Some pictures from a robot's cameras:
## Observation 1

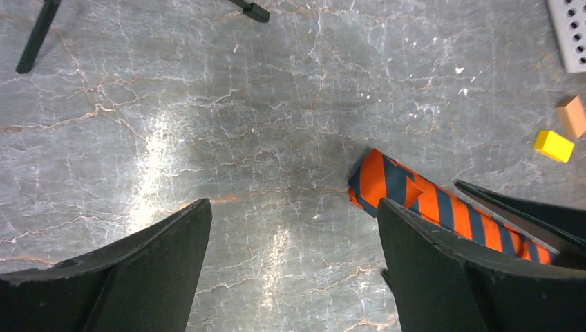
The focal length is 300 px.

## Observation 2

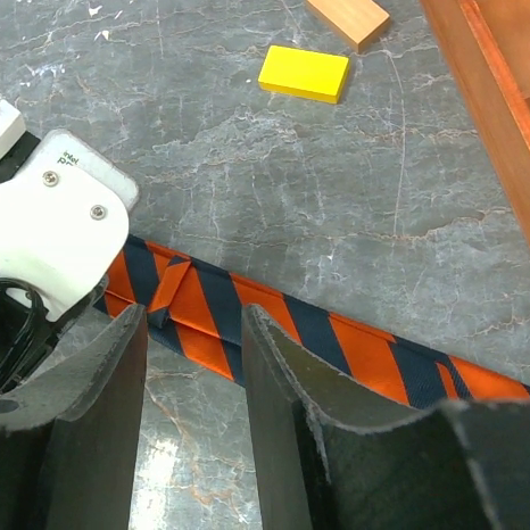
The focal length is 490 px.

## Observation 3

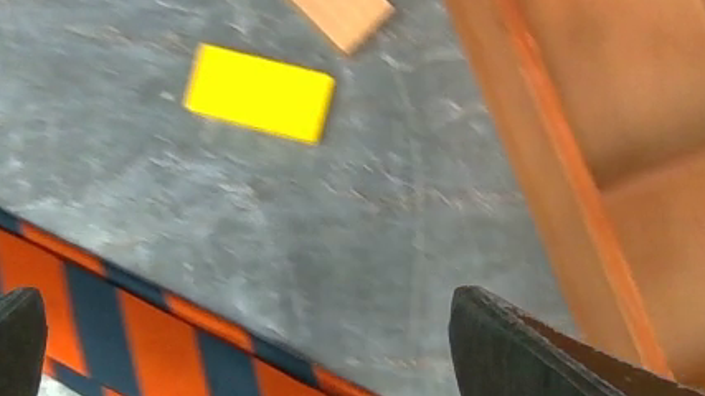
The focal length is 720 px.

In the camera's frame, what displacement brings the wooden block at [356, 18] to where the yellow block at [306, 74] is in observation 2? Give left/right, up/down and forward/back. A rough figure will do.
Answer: left: 3 cm / down: 3 cm / forward: 0 cm
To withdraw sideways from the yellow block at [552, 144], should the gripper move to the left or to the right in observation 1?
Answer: left
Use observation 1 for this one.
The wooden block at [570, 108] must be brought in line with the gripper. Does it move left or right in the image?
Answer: left
